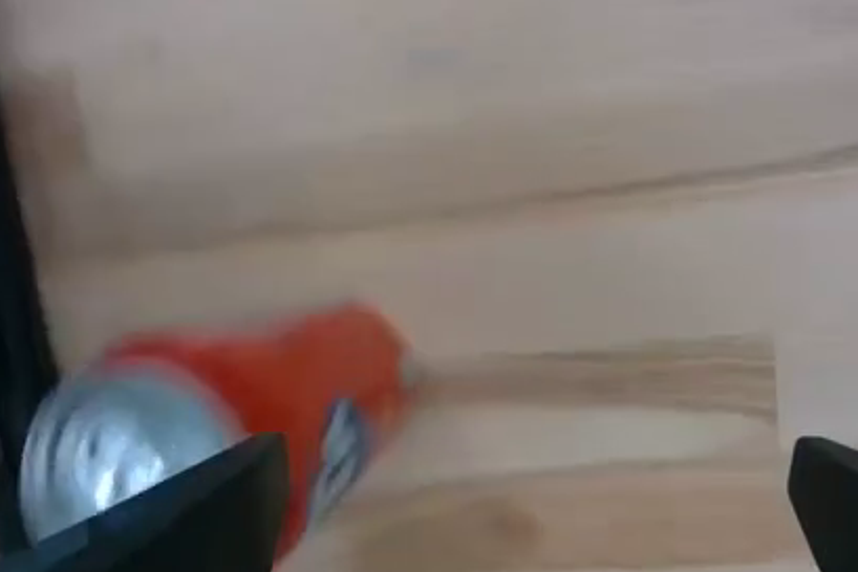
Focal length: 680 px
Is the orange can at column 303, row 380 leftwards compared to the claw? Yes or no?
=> yes
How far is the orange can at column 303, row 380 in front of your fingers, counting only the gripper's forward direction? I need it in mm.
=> 60
